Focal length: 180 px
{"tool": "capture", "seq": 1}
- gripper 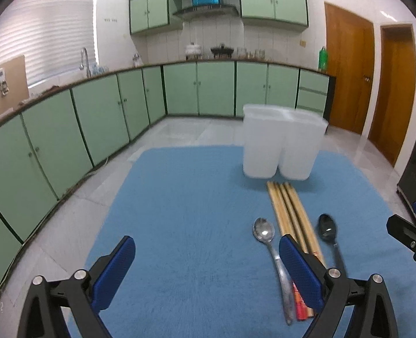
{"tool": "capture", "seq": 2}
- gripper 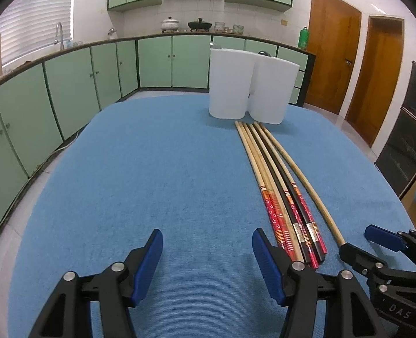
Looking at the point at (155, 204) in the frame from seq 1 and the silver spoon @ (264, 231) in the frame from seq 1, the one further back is the point at (155, 204) in the frame from seq 1.
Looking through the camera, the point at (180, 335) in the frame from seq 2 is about 7.4 cm away.
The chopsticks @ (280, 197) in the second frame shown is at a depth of 16.5 cm.
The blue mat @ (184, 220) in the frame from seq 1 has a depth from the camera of 24.9 cm.
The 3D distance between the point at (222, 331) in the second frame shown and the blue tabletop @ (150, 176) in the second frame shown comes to 15.7 cm.
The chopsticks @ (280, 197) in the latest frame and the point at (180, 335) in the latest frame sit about 14.9 cm from each other.
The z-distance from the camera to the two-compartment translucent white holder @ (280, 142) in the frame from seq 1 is 28.2 cm.
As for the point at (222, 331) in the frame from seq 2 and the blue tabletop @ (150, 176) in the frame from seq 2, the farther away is the blue tabletop @ (150, 176) in the frame from seq 2.
